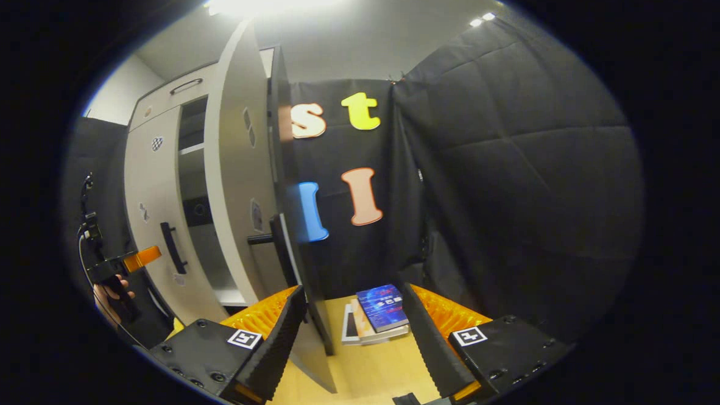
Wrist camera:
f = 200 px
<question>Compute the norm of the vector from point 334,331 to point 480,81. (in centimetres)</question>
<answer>approximately 114.2 cm</answer>
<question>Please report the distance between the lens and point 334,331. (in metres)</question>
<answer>approximately 0.593 m</answer>
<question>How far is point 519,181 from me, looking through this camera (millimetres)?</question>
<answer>approximately 422 mm</answer>
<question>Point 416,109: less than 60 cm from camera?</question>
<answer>no</answer>
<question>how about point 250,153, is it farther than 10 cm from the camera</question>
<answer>yes</answer>
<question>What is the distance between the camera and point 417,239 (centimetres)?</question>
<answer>approximately 98.3 cm</answer>
